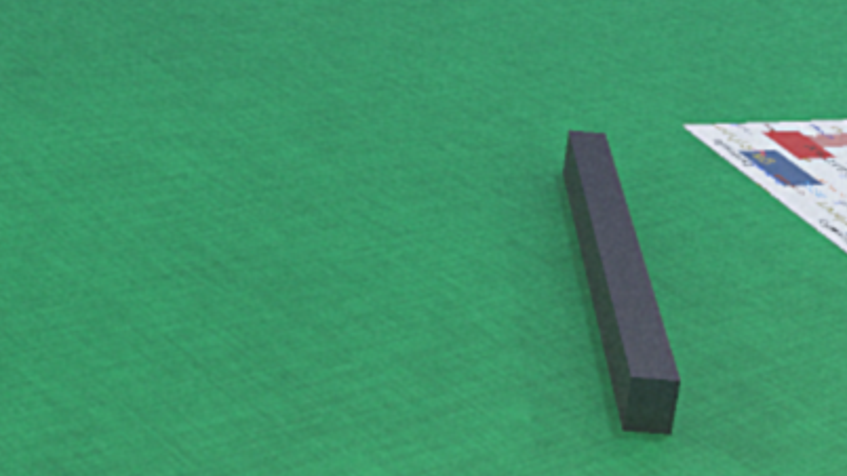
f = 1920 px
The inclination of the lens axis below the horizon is 23 degrees.
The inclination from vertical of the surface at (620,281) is 89 degrees.
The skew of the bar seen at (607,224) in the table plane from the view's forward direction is 4 degrees.
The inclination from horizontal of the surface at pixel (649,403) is 90 degrees.
